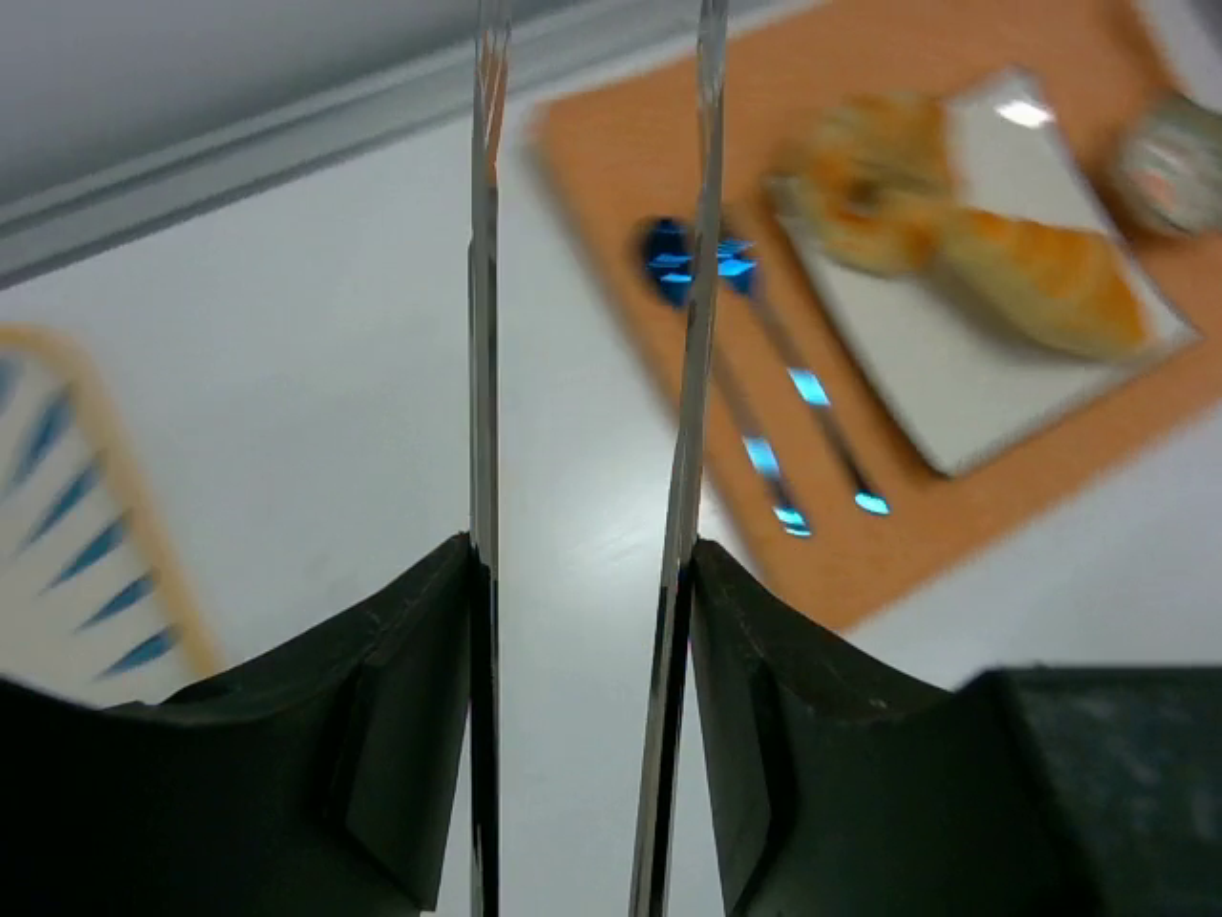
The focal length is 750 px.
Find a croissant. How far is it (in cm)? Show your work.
Position in the image: (1051, 277)
Endpoints: (1036, 341), (1058, 227)
Size in the image = sqrt((1058 - 1036)^2 + (341 - 227)^2) = 116 px
True size ≈ 6.9 cm
Distance = focal length * true size / size in the image = 750 * 6.9 / 116 = 44.6 cm
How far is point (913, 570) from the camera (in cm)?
45.0
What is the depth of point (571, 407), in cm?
44.2
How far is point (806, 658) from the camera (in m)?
0.084
